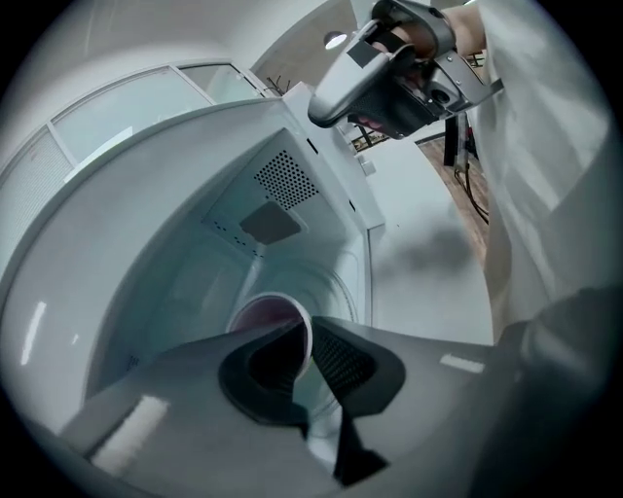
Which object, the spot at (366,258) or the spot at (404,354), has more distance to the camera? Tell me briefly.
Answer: The more distant is the spot at (366,258).
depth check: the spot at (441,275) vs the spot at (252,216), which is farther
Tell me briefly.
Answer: That's the spot at (252,216).
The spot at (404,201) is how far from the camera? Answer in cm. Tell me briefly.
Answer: Roughly 26.5 centimeters.
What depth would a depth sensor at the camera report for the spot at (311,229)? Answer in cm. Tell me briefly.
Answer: The spot at (311,229) sits about 23.0 centimeters away.
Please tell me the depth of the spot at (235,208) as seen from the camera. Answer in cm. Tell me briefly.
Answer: Around 22.6 centimeters.
